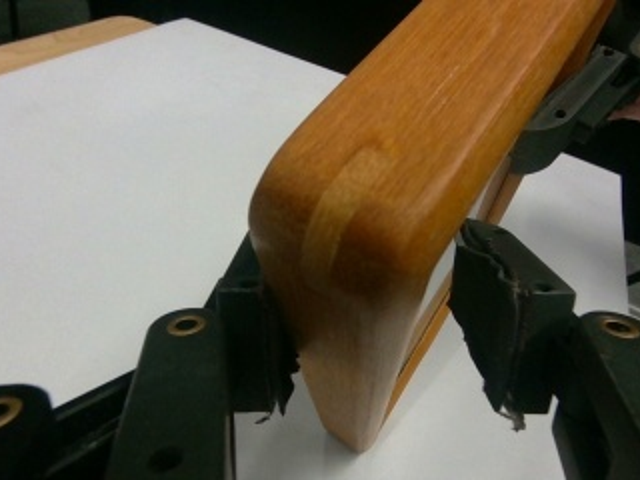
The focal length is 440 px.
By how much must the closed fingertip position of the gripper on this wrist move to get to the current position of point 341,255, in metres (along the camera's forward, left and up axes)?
(-0.055, 0.011, 0.006)

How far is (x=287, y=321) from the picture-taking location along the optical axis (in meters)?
0.08

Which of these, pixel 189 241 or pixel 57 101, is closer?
pixel 189 241

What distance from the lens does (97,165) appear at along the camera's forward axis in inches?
11.77

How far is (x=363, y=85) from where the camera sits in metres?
0.07

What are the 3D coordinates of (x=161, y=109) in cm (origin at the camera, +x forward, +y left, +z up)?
(36.4, 13.1, 10.9)

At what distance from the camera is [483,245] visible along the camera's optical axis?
8.7 centimetres

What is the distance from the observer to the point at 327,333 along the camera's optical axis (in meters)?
0.08

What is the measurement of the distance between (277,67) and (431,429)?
388 mm

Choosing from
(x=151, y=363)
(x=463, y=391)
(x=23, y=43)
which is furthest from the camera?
(x=23, y=43)

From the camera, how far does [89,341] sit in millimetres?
206

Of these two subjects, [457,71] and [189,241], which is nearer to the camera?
[457,71]

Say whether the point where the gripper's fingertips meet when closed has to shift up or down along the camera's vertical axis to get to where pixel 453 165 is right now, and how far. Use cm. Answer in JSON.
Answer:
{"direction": "up", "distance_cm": 1.8}

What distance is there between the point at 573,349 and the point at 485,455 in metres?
0.15

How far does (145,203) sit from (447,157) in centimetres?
25.5

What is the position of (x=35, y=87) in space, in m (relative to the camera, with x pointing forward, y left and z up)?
(0.358, 0.231, 0.124)

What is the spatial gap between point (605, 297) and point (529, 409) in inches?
9.98

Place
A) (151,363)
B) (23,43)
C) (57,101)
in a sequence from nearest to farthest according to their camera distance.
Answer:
(151,363), (57,101), (23,43)

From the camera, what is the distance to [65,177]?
28.5 centimetres

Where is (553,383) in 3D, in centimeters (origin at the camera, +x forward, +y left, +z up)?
(7.1, -3.9, -2.4)

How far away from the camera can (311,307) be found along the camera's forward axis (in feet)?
0.24

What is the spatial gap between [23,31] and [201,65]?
1898mm

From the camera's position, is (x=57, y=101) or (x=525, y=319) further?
(x=57, y=101)

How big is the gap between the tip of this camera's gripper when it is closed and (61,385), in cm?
15.7

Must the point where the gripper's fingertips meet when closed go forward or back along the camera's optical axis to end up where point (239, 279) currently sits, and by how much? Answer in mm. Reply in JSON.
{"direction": "back", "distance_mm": 35}

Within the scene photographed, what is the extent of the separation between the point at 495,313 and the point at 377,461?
5.32 inches

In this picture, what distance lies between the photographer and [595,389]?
0.06 m
